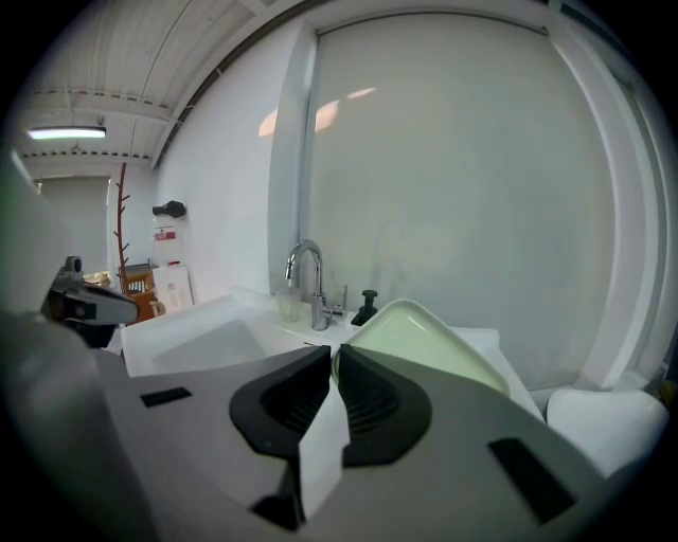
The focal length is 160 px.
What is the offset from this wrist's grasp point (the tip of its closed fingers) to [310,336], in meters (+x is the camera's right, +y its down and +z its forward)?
(-0.073, 0.139, 0.317)

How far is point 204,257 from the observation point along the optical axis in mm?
834

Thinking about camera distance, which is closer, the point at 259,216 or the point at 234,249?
the point at 259,216

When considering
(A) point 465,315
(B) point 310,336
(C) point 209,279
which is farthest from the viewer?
(C) point 209,279

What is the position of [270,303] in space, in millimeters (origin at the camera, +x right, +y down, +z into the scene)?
(-261, 136, 572)

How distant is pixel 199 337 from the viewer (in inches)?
14.38

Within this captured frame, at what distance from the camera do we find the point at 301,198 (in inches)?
26.32

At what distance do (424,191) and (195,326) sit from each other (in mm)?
884

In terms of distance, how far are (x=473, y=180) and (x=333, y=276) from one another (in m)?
0.622

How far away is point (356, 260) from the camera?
600 millimetres

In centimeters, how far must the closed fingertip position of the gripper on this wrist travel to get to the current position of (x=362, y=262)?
49.9

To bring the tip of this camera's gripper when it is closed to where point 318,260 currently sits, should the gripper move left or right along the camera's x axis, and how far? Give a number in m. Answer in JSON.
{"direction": "left", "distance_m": 0.048}

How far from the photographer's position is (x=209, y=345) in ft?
1.229

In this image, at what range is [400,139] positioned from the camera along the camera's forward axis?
0.469m

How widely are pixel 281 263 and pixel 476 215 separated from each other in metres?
0.743

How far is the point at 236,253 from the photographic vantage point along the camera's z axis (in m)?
0.660

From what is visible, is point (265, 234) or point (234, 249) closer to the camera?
point (265, 234)

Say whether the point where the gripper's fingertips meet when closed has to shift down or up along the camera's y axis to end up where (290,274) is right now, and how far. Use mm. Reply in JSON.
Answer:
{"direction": "up", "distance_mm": 39}

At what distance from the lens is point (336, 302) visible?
2.149 feet

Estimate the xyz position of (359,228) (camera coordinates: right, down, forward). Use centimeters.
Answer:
(7.5, -14.7, 58.0)

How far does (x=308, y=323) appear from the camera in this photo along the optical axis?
481mm

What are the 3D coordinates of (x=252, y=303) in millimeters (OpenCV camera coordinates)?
(-352, 145, 594)

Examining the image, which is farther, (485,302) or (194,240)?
(194,240)

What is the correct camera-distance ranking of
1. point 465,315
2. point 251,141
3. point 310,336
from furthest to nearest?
1. point 251,141
2. point 465,315
3. point 310,336

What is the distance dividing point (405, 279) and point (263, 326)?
19.84 inches

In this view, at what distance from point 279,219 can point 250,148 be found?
0.373 m

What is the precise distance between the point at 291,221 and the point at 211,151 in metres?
0.824
